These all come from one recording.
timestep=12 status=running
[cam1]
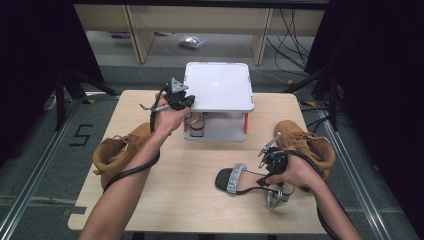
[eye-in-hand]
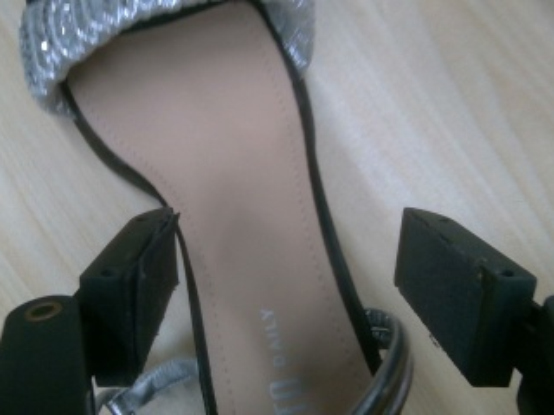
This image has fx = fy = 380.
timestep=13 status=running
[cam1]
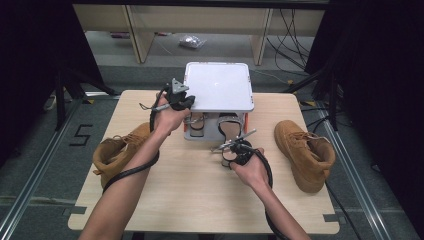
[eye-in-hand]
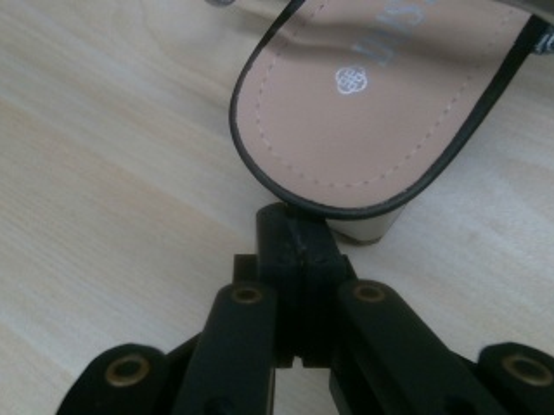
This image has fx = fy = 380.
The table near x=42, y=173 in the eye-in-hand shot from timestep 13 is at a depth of 6.1 inches.
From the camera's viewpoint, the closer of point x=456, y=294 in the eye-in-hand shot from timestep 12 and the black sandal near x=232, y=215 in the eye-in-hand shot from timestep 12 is point x=456, y=294 in the eye-in-hand shot from timestep 12.
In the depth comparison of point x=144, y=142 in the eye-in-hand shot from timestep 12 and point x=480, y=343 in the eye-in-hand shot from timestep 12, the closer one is point x=480, y=343 in the eye-in-hand shot from timestep 12.
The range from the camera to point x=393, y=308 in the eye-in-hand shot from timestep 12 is 6.1 inches.
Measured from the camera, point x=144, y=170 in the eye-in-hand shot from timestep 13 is 5.9 inches away.
